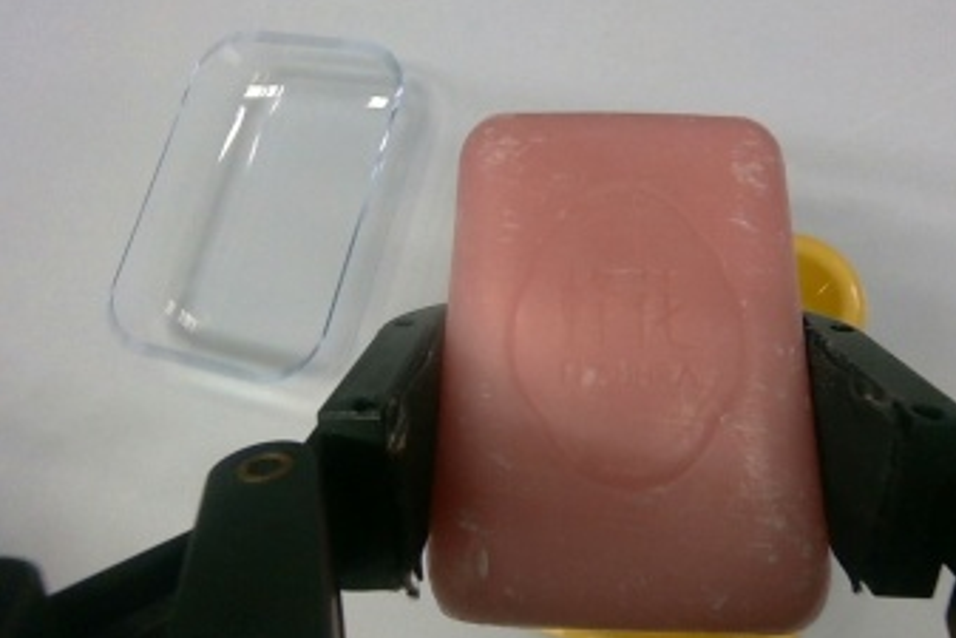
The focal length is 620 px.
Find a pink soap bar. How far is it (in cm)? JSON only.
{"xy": [631, 517], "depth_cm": 7.4}
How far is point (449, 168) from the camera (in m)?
0.249
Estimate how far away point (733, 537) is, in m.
0.073
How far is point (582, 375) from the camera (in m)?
0.076
